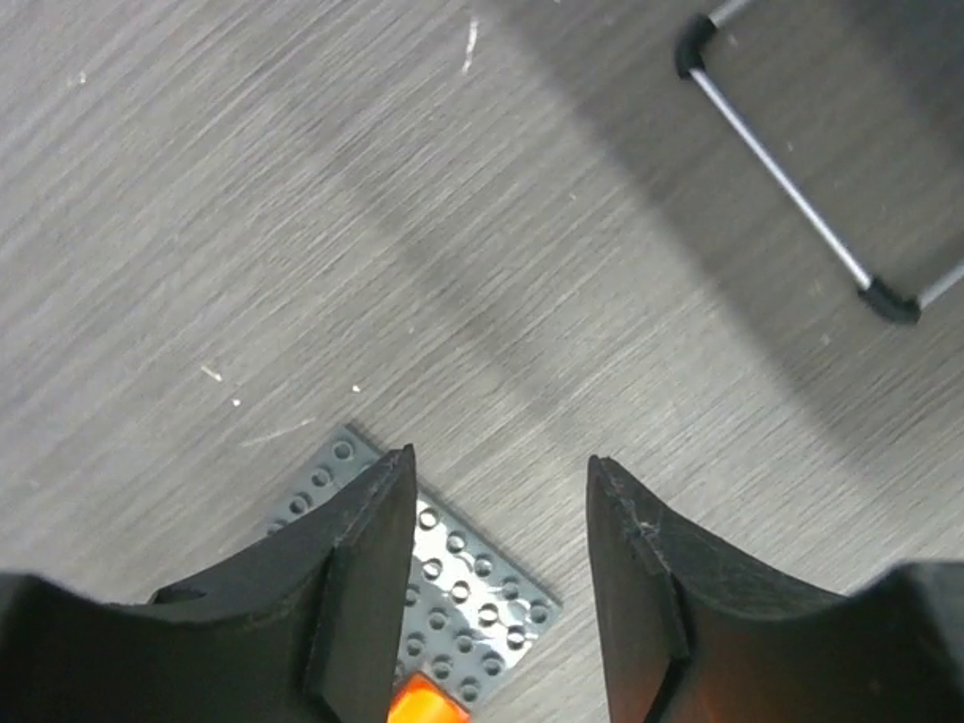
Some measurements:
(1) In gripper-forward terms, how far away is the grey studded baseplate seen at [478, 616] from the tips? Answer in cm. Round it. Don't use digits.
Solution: Three centimetres
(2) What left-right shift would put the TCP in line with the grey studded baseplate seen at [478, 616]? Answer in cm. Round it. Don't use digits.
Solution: Left one centimetre
